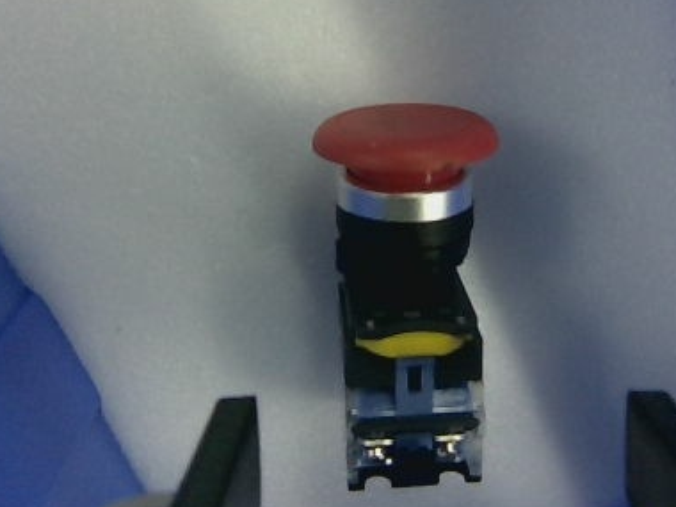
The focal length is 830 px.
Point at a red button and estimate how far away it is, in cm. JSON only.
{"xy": [406, 239], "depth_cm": 16.8}
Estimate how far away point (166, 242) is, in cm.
19.8
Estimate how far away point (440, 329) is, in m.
0.168
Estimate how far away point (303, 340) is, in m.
0.207
